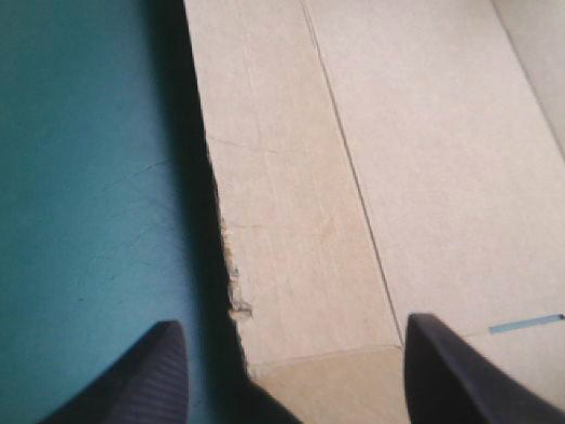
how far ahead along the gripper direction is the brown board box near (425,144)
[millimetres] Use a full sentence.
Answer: Measured along the approach axis, the fingertips are short of the brown board box near (425,144) by 231 mm.
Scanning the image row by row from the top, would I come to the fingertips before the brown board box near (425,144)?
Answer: No.
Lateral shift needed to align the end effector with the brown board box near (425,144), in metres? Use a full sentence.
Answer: Centering the tool tip on the brown board box near (425,144) calls for a sideways translation of 0.086 m to the right.
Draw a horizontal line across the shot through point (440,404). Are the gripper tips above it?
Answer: Yes.
